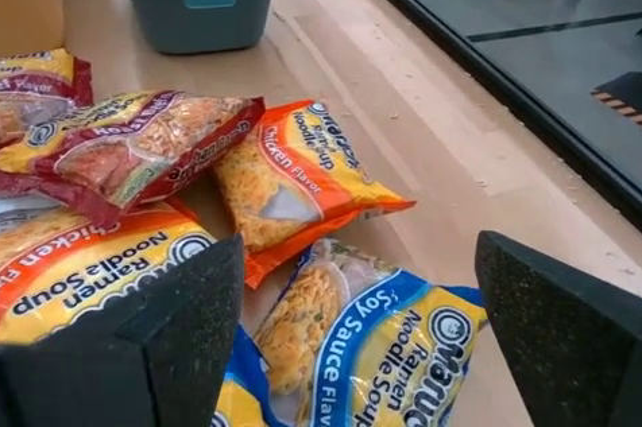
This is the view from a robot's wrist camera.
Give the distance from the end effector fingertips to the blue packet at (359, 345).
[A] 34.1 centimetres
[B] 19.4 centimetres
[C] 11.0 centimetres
C
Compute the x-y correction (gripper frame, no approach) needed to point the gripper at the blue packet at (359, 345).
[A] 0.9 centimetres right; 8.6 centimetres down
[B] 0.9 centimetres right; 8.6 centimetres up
A
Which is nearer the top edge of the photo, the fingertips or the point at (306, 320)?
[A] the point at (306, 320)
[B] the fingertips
B
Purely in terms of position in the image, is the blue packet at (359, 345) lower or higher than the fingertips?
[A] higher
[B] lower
B
